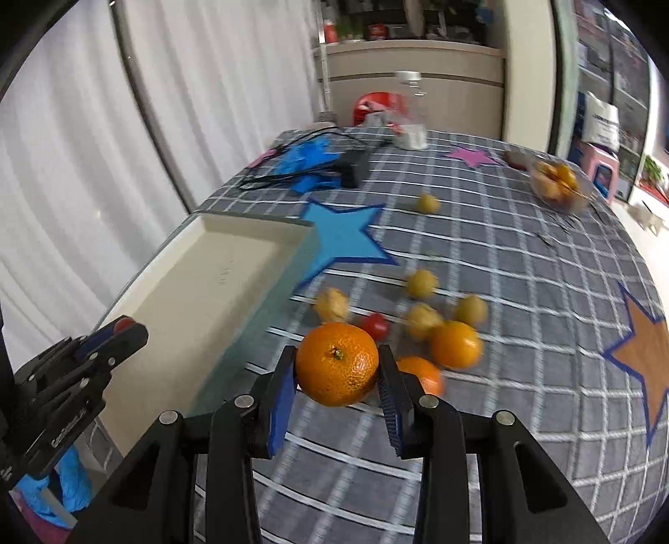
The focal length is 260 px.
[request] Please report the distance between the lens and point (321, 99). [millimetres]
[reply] 1302 mm
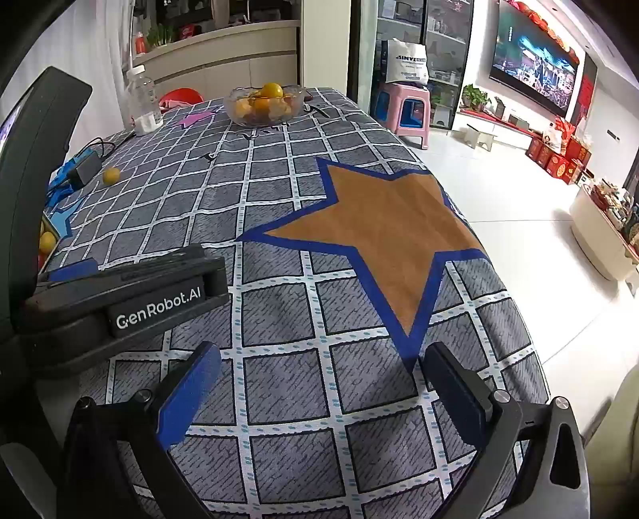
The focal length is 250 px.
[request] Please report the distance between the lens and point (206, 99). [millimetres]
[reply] 1122 mm
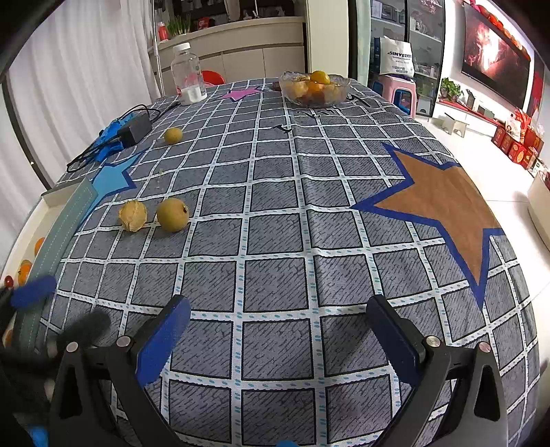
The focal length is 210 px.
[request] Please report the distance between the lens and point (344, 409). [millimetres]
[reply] 77 mm
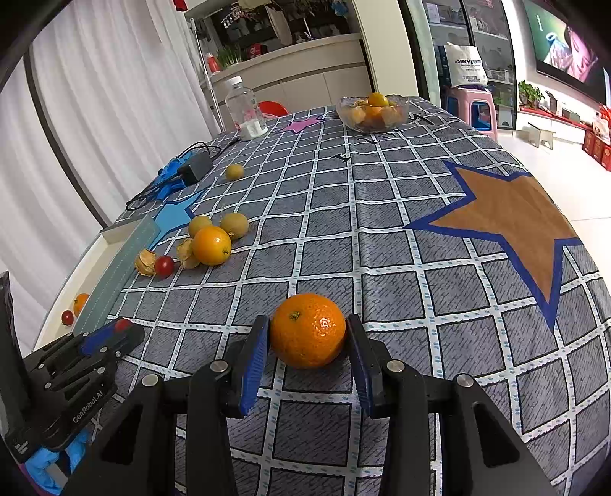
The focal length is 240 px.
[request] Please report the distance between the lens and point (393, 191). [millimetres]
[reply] 204 mm
